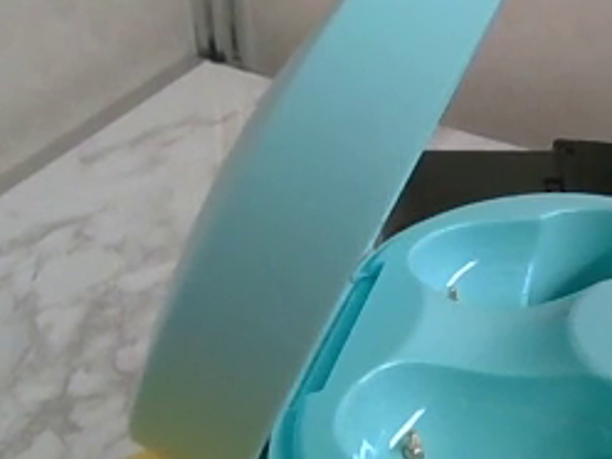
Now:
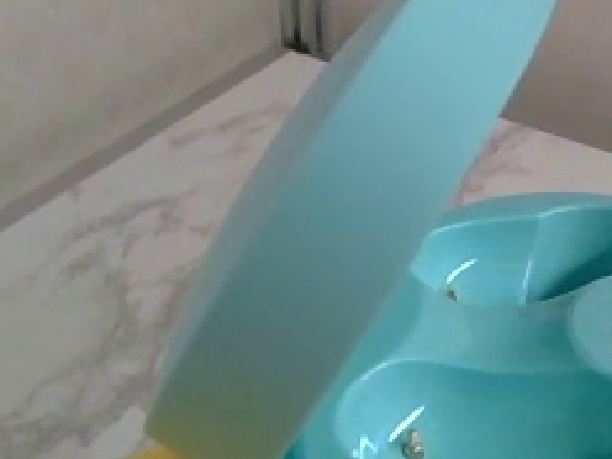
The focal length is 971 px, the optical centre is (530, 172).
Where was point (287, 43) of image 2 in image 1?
[201, 53]
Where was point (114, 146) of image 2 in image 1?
[22, 167]
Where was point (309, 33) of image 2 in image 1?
[224, 41]
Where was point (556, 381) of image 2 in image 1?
moved
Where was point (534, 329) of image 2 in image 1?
moved
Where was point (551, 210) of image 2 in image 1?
moved
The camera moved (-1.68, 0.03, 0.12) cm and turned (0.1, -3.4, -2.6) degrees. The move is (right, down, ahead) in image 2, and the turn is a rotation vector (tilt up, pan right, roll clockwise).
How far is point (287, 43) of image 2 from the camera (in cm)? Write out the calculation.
In image 1: (201, 53)
Lens distortion: small
Without the rotation = (201, 53) rotated by (-0.1, 3.4, 2.6) degrees = (270, 44)
Parallax in x = 270 - 287 = -17 px
Pixels from centre = 270 - 530 = -260 px
Depth = (focal length * move right - pixels from centre * move ahead) / parallax = (971 * (-1.68) - (-260) * 0.12) / (-17) = (-1631.28 - (-31.2)) / (-17) = -1600.08 / (-17) = 94.1 cm
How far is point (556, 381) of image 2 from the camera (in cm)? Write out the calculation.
In image 1: it moved, so can't triangulate
Estimated depth: about 8.0 cm
